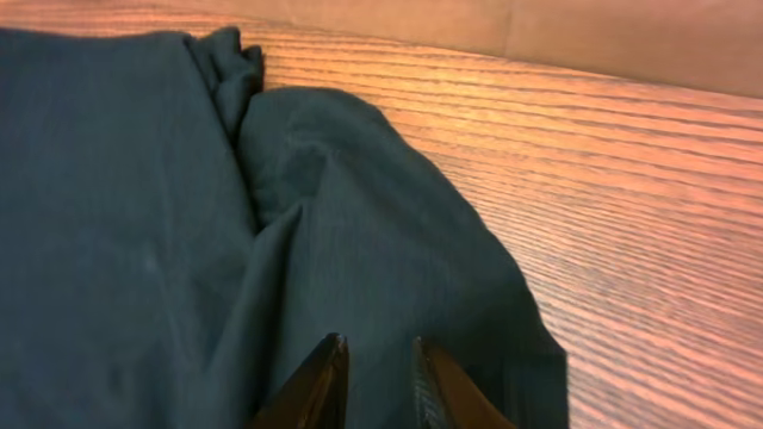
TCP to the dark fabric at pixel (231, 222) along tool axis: 4 in.
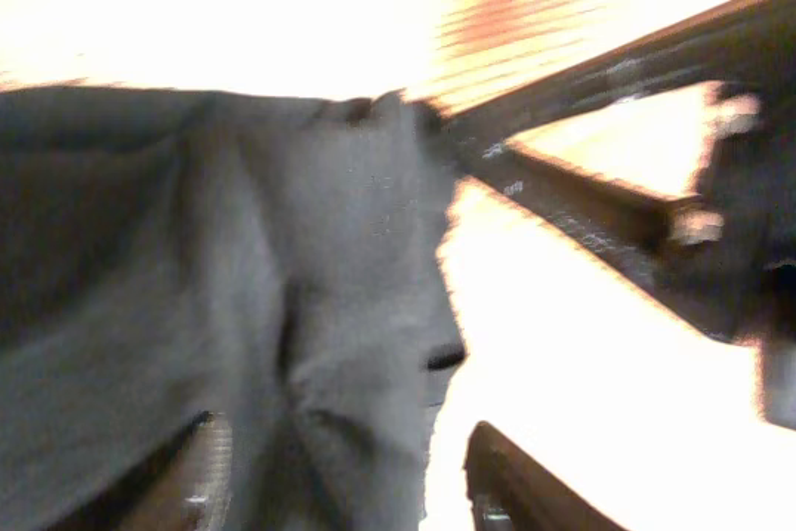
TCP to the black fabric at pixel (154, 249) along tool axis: 3 in.
